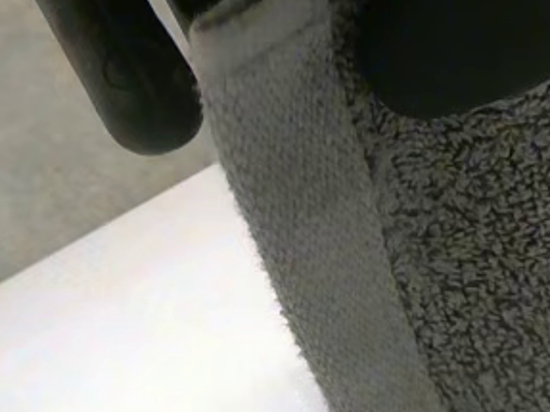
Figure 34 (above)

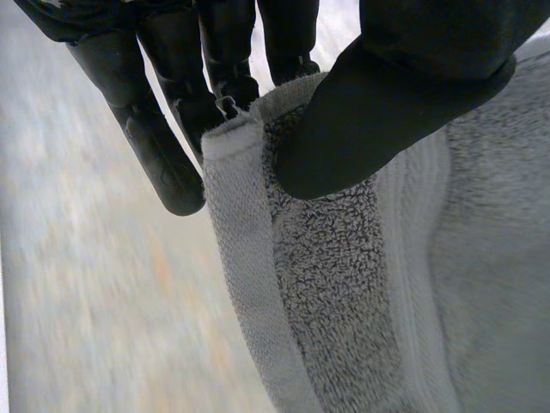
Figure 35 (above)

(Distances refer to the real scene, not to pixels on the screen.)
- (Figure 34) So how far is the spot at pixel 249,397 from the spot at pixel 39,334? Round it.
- 9 in
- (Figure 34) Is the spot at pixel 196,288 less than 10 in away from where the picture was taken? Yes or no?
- no
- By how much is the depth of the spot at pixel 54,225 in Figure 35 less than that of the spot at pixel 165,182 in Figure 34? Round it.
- 9 in
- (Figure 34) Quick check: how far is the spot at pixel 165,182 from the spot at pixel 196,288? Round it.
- 7 in
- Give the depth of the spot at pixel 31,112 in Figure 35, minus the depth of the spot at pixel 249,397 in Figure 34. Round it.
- 4 in
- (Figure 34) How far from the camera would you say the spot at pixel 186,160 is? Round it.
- 29 in
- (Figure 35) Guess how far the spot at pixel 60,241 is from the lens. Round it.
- 20 in
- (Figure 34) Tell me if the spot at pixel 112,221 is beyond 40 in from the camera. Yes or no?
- no
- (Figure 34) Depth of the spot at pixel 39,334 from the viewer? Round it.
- 25 in
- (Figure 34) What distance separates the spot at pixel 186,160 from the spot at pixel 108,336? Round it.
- 8 in
